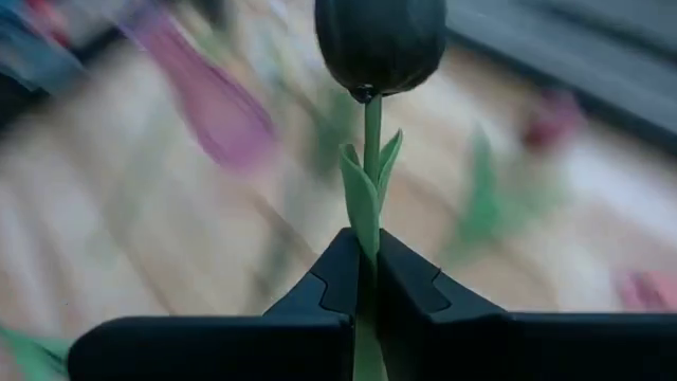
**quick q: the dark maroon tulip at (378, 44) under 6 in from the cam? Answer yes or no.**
yes

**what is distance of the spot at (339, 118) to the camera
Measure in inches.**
13.9 in

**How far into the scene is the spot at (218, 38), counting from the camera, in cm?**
46.0 cm

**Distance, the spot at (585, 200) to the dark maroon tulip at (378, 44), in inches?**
10.1 in

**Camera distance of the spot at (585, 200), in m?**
0.262 m

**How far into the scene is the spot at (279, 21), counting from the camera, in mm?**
449 mm

